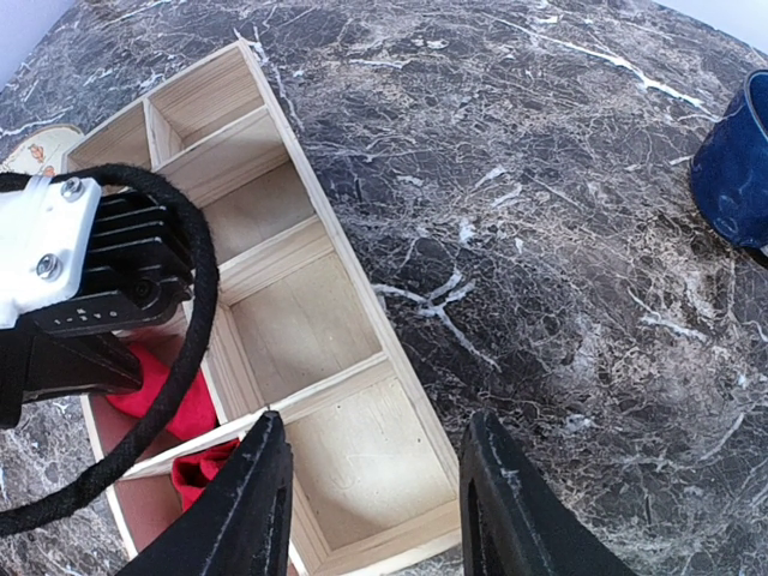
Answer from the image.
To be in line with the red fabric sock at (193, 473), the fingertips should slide 8.3 centimeters to the left.
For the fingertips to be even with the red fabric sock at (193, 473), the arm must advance 3.6 centimeters.
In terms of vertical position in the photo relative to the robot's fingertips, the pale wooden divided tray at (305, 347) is further up.
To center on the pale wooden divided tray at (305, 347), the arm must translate left.
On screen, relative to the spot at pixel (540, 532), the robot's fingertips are higher.
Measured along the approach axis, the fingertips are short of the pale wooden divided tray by 11.0 centimeters.
